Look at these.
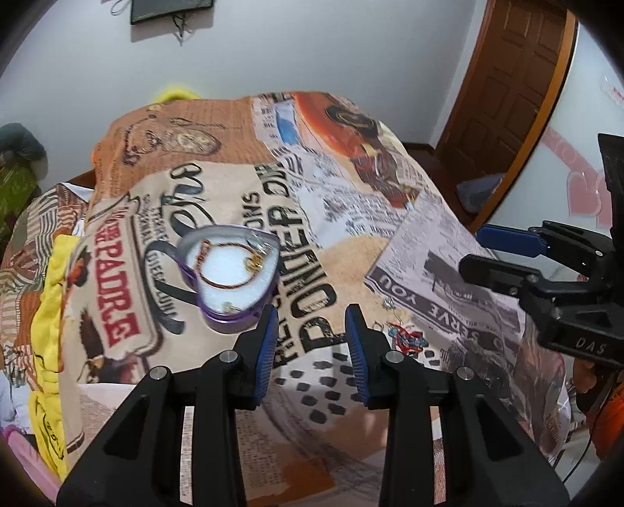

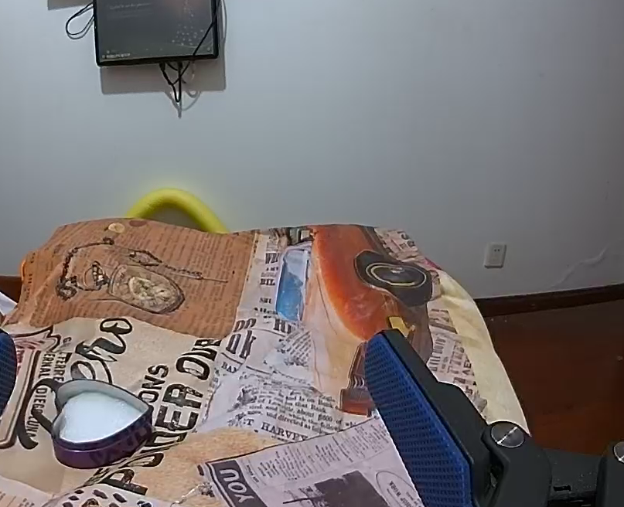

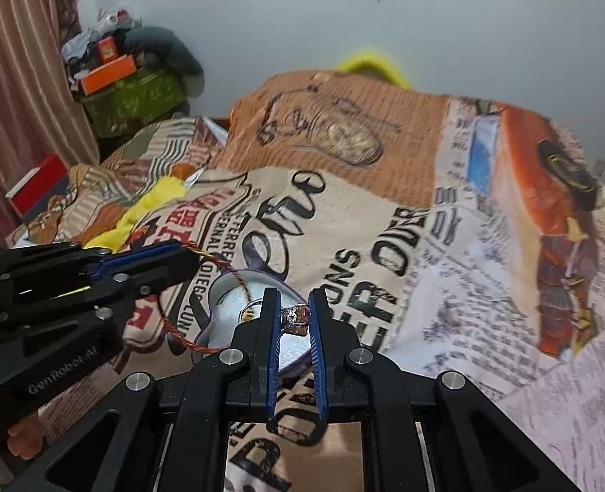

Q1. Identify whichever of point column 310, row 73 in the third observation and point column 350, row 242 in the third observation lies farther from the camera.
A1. point column 310, row 73 in the third observation

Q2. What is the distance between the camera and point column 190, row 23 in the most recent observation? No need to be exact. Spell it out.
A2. one hundred sixteen centimetres

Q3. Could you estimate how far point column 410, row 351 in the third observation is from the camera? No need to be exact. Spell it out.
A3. twenty-one centimetres

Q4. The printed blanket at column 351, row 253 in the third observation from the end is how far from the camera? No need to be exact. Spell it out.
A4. twenty-four centimetres

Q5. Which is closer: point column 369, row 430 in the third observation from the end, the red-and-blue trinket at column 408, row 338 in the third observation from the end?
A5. point column 369, row 430 in the third observation from the end

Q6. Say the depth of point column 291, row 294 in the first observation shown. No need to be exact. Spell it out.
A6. twenty-two centimetres

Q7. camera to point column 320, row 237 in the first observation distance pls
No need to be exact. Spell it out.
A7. twenty-seven centimetres

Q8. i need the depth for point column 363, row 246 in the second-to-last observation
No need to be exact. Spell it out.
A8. ninety-two centimetres

